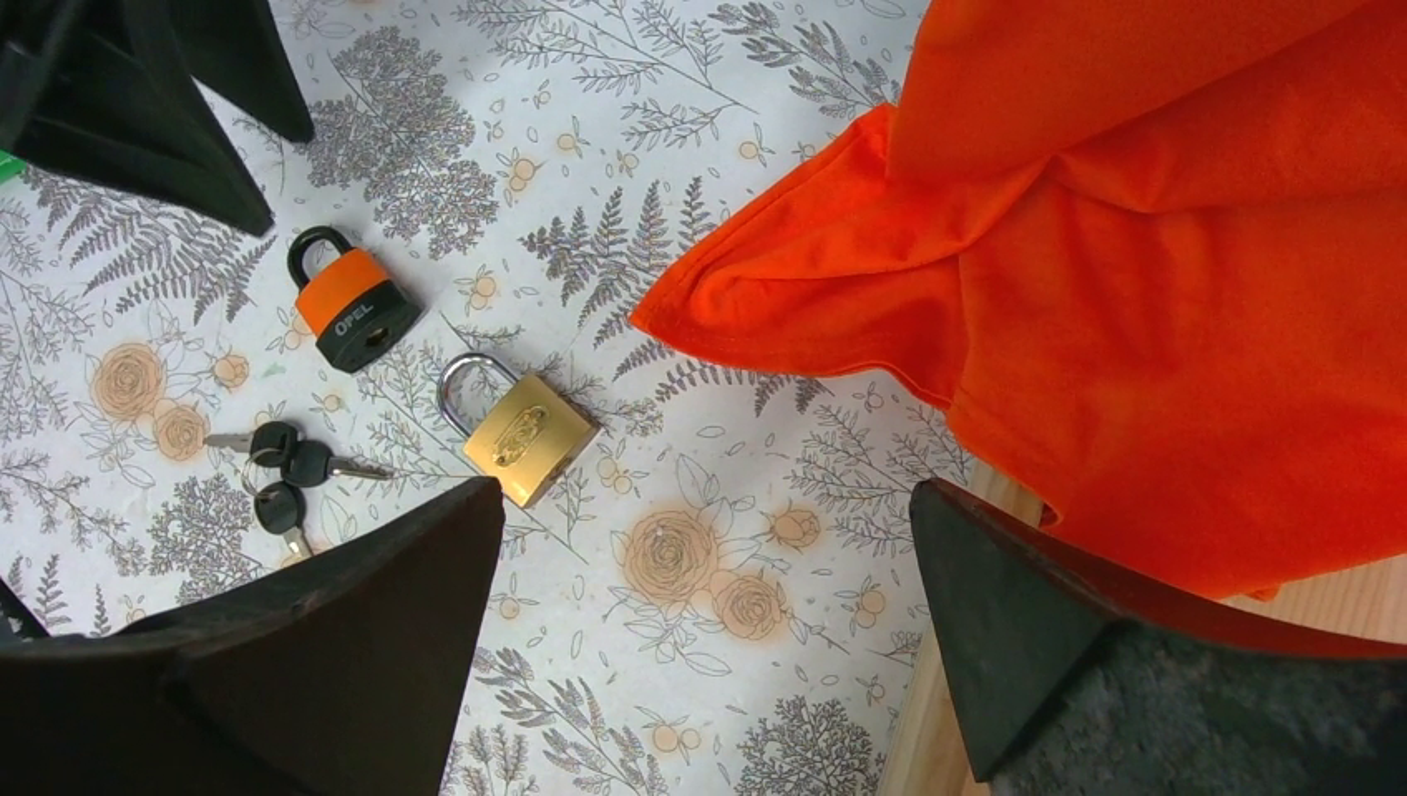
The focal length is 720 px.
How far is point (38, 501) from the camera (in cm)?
35.8
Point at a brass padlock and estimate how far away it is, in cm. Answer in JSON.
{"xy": [535, 431], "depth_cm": 31.3}
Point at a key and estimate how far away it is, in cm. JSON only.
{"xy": [281, 506], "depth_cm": 33.5}
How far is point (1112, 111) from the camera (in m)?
0.187
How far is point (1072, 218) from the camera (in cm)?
25.6
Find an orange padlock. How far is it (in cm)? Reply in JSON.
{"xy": [359, 314], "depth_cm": 32.0}
